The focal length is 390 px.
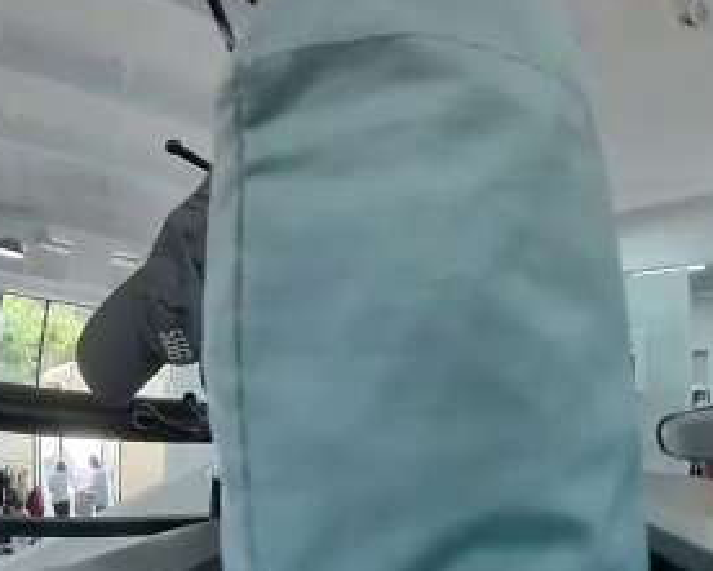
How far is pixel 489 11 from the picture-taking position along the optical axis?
6.5 cm

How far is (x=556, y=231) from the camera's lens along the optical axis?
0.059m

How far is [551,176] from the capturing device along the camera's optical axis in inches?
2.38

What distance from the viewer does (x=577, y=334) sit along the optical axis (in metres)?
0.057

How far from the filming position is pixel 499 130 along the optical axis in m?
0.059

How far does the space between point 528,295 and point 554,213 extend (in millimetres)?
16

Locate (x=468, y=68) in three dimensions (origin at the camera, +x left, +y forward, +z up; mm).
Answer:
(-18, 60, 38)

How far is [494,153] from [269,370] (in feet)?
0.162

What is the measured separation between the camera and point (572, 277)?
2.33 inches

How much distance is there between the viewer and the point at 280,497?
0.057 m

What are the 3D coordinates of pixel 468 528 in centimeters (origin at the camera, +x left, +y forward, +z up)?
(-1.5, 5.1, -3.7)

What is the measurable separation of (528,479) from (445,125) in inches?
2.26

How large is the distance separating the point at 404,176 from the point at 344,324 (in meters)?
0.024

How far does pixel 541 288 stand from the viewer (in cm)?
5.7

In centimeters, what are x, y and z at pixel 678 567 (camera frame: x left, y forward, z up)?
(-5.7, 4.6, -5.4)

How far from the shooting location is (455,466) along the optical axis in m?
0.052
